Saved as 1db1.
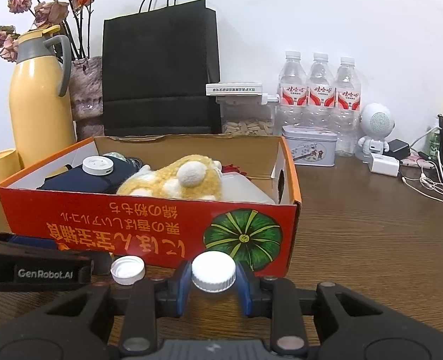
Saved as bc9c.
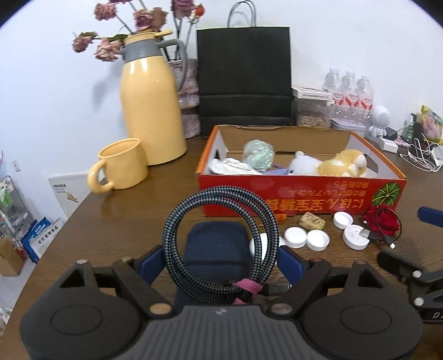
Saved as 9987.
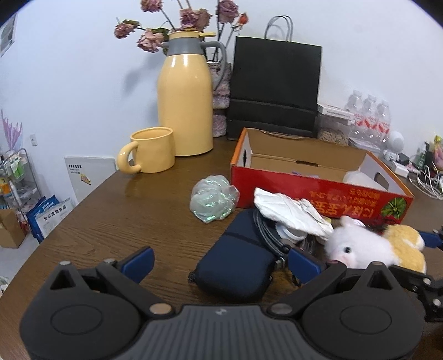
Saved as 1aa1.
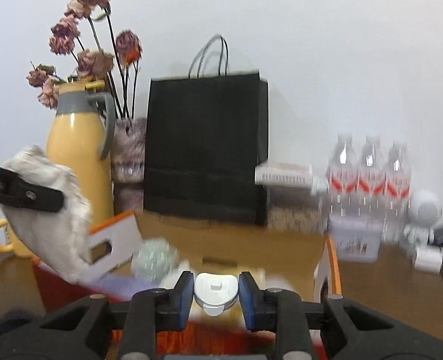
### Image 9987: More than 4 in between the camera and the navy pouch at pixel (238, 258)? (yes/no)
Yes.

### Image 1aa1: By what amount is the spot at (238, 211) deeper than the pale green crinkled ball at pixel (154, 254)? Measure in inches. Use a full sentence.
The spot at (238, 211) sits deeper in the scene than the pale green crinkled ball at pixel (154, 254), by 6.9 in.

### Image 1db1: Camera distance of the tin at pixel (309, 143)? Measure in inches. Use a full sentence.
From where the picture was taken, the tin at pixel (309, 143) is about 18.5 in away.

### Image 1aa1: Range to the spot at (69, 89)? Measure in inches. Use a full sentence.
The camera's distance to the spot at (69, 89) comes out to 18.2 in.

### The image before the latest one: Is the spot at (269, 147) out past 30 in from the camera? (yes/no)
No.

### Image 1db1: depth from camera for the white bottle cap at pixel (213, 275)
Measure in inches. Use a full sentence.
The depth of the white bottle cap at pixel (213, 275) is 5.5 in.

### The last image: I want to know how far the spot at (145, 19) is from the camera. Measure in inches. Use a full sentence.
By my estimate, the spot at (145, 19) is 25.9 in from the camera.

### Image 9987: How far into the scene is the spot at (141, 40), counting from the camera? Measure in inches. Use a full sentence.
The z-distance from the camera to the spot at (141, 40) is 14.7 in.

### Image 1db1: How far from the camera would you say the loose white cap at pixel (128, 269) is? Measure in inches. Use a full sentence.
The range from the camera to the loose white cap at pixel (128, 269) is 7.9 in.

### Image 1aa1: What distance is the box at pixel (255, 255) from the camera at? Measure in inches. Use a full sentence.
The depth of the box at pixel (255, 255) is 16.1 in.

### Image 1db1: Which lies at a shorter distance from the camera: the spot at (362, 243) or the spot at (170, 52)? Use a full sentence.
Of the spot at (362, 243) and the spot at (170, 52), the lower depth value goes to the spot at (362, 243).

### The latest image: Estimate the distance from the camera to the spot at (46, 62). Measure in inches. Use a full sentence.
Seen from the camera, the spot at (46, 62) lies at a depth of 31.9 in.

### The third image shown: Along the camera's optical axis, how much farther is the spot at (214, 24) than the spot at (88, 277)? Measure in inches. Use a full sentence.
Measured from the camera, the spot at (214, 24) sits behind the spot at (88, 277) by 16.6 in.

